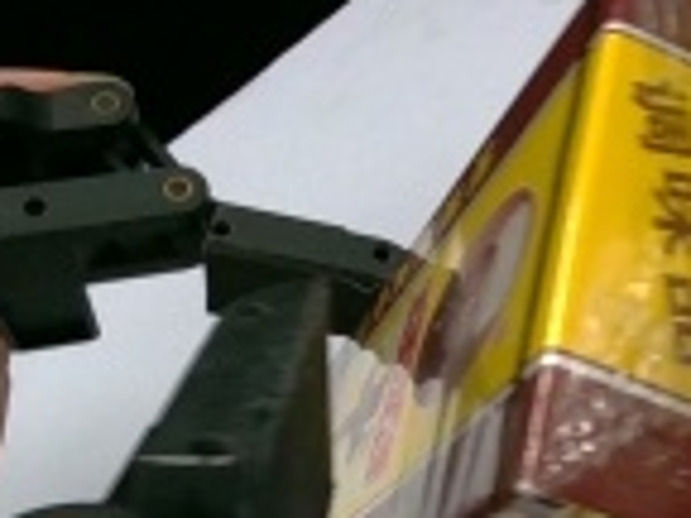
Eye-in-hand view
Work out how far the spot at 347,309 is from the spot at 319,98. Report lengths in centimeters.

28.6 cm.

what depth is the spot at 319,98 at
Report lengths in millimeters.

457 mm.

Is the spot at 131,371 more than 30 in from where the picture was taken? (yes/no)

No.

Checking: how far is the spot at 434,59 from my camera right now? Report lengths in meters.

0.435 m.

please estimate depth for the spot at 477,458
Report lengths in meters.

0.092 m.

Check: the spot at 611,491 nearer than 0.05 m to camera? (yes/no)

No.

